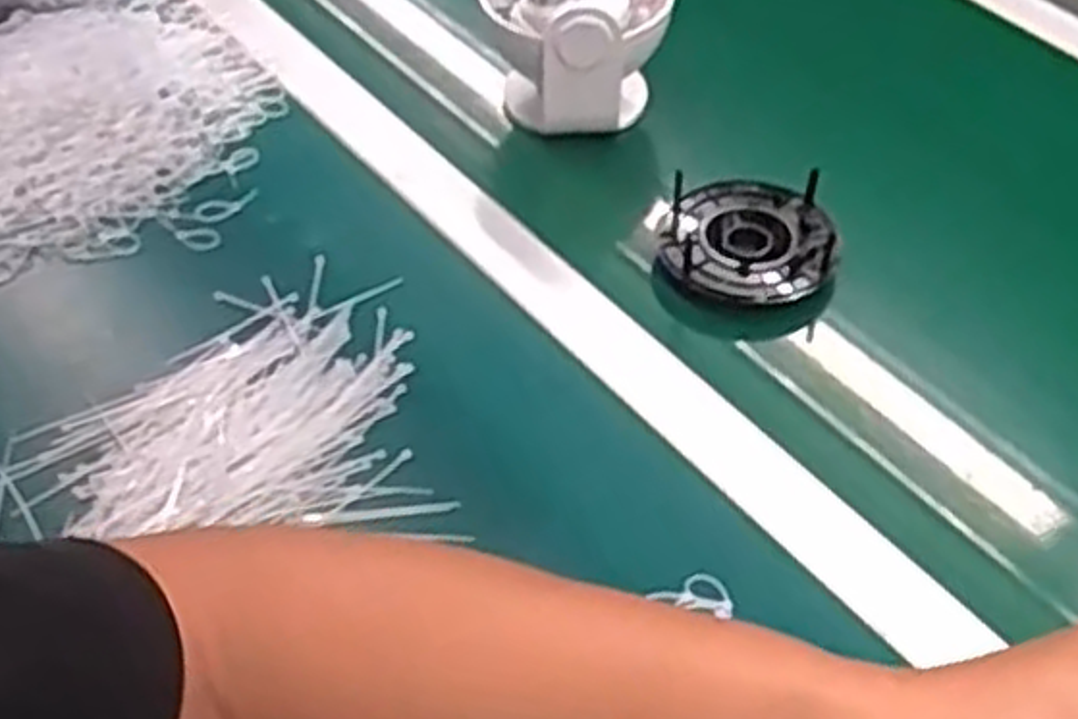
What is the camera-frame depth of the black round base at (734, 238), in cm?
71.4
